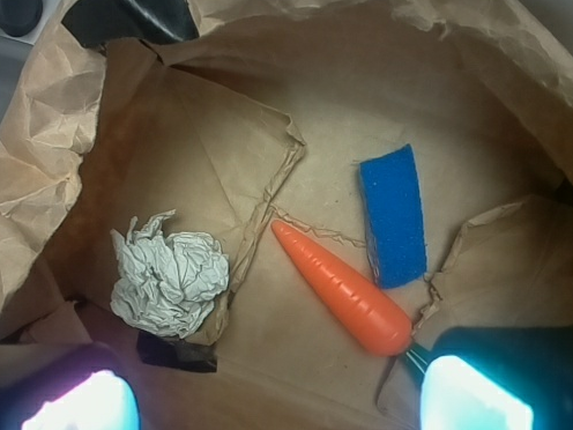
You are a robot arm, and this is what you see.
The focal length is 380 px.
[request] quick check: the surface at (x=38, y=69) or the surface at (x=259, y=279) closer to cam?
[reply] The nearer one is the surface at (x=38, y=69).
[request] Camera-to-surface at (x=536, y=95) range? [meters]
[reply] Estimated at 0.141 metres.
[request] The surface at (x=402, y=90) further away than the brown paper liner at (x=45, y=146)? Answer yes or no.
[reply] Yes.
[request] Tell me the distance from the viewpoint to the surface at (x=144, y=214). [meters]
[reply] Around 0.223 metres.
